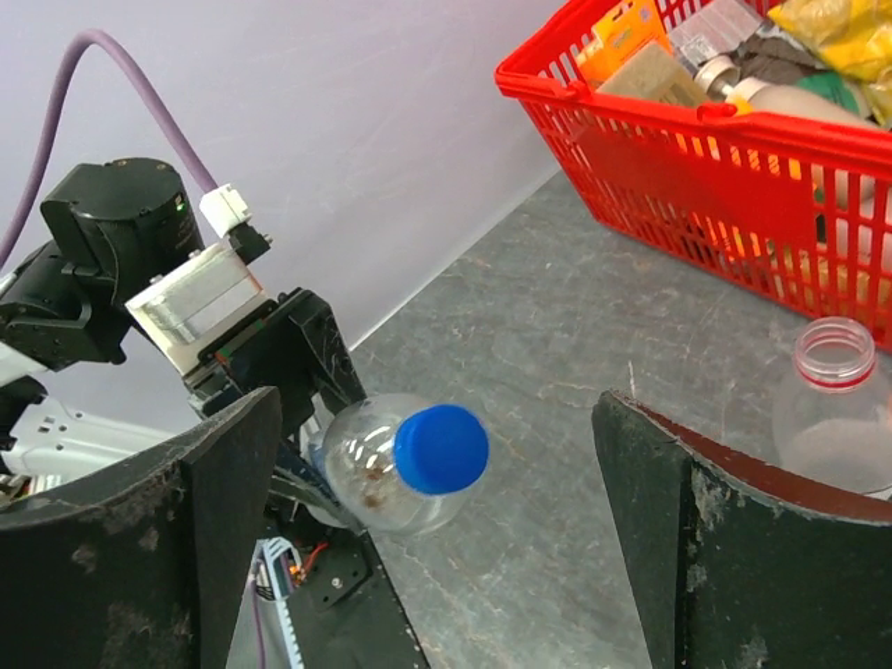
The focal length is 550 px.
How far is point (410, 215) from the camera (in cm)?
84.5
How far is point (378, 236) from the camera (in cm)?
83.8
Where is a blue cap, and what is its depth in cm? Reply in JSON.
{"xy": [439, 450], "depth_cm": 18.3}
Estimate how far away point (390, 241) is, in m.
0.85
